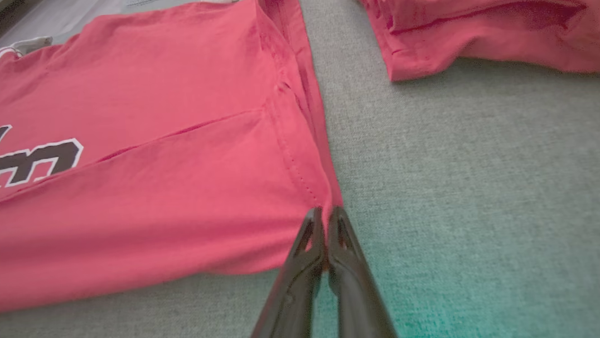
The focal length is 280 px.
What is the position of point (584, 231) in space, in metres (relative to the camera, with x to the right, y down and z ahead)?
(0.109, 0.024, 0.092)

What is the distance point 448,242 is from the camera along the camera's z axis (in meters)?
0.101

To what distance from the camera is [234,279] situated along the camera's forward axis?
113 millimetres

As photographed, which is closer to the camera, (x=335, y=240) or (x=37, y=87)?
(x=335, y=240)

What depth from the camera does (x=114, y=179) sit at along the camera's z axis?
15.0 cm

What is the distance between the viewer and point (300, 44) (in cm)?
18.5

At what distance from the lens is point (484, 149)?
0.119 metres

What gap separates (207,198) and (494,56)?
0.153m

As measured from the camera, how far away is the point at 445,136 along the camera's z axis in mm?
127

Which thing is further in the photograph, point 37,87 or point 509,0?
point 37,87

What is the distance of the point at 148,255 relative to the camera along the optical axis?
123 millimetres

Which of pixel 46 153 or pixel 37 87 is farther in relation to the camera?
pixel 37 87

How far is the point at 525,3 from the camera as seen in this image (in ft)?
0.406

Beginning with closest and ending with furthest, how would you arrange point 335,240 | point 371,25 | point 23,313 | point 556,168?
point 335,240, point 556,168, point 23,313, point 371,25

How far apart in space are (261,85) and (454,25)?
106 mm

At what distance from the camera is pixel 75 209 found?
14.3 centimetres

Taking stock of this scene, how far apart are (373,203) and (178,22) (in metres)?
0.216

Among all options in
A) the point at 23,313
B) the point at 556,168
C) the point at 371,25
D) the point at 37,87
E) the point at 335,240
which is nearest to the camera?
the point at 335,240

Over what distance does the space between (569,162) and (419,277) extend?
3.33 inches

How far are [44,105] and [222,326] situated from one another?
21.6cm

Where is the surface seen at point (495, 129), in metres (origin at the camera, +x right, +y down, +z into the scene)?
(0.092, -0.019, 0.123)

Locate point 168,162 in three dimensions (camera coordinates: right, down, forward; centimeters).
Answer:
(-6.7, -0.3, 14.8)
